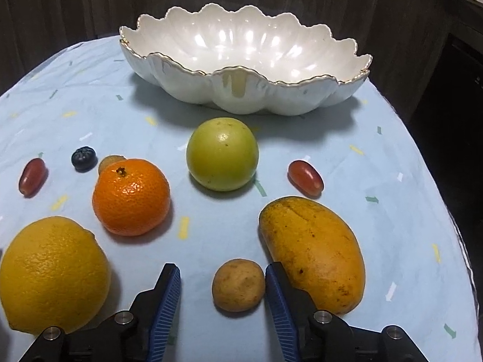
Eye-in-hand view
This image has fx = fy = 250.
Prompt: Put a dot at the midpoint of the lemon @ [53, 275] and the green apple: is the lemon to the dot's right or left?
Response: left

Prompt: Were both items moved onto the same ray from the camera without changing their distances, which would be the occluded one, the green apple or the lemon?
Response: the green apple

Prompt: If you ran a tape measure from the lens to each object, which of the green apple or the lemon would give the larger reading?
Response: the green apple

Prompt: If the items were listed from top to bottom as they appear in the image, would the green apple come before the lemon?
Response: yes

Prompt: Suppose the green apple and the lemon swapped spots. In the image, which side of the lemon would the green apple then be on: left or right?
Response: left

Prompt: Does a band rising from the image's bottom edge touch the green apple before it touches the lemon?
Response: no

